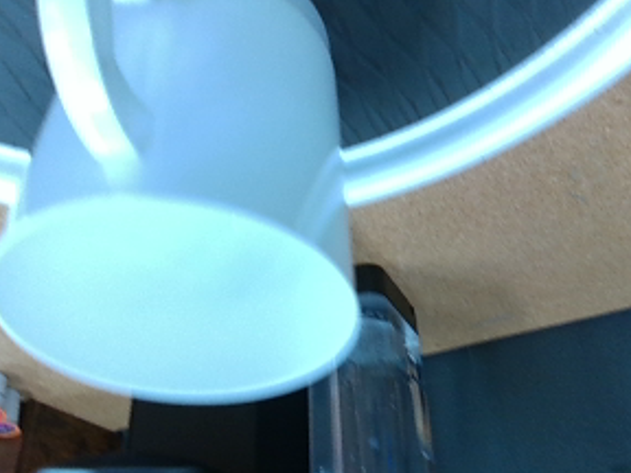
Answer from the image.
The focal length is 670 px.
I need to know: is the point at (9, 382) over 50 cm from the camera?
yes
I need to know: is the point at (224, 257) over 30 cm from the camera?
no
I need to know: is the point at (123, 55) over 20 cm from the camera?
no
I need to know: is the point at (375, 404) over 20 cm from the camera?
yes
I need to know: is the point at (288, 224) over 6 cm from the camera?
yes
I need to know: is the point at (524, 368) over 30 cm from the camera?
yes
